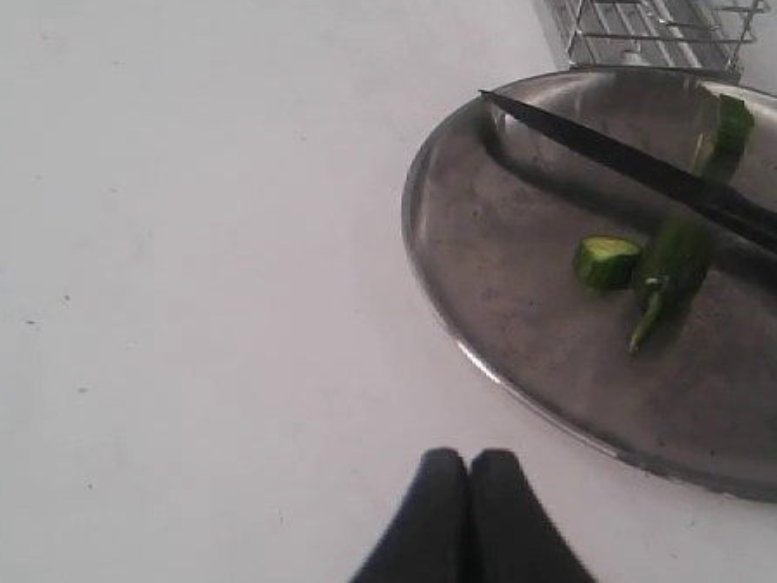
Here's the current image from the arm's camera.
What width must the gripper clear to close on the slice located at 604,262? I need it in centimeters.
About 2.5 cm, judging by the image.

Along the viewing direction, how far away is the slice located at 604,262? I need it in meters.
Around 0.342 m.

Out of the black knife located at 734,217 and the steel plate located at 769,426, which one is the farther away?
The black knife, I'd say.

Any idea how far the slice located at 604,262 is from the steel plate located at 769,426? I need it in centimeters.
roughly 8.8 cm

